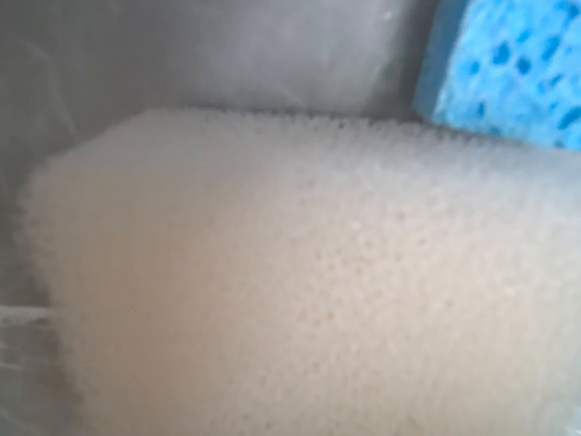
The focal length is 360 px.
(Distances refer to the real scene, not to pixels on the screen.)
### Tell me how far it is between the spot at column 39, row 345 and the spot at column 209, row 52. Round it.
8 cm

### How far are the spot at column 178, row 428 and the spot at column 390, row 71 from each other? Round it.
8 cm

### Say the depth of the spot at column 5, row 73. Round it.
7 cm

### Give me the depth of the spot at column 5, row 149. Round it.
7 cm

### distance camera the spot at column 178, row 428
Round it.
8 cm

